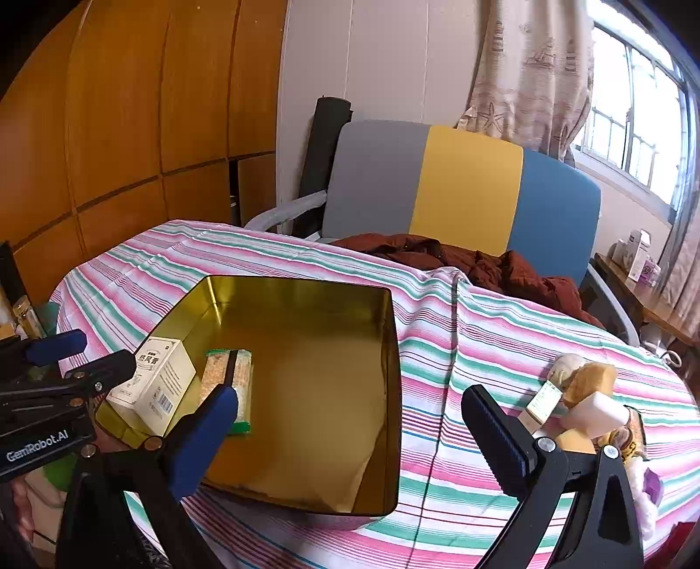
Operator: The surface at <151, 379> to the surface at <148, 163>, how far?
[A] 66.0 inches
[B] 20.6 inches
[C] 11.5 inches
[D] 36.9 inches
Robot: [D] 36.9 inches
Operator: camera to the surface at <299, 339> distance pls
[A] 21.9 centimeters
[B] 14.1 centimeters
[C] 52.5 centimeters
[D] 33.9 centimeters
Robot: [D] 33.9 centimeters
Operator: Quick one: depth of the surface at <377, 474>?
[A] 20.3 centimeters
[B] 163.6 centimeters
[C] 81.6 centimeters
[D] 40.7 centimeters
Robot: [A] 20.3 centimeters
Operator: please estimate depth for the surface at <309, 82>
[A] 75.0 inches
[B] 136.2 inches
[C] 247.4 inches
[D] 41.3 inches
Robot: [D] 41.3 inches
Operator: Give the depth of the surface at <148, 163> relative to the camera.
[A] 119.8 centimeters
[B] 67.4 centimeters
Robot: [B] 67.4 centimeters
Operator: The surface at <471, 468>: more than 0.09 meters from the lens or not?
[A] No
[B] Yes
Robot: [B] Yes
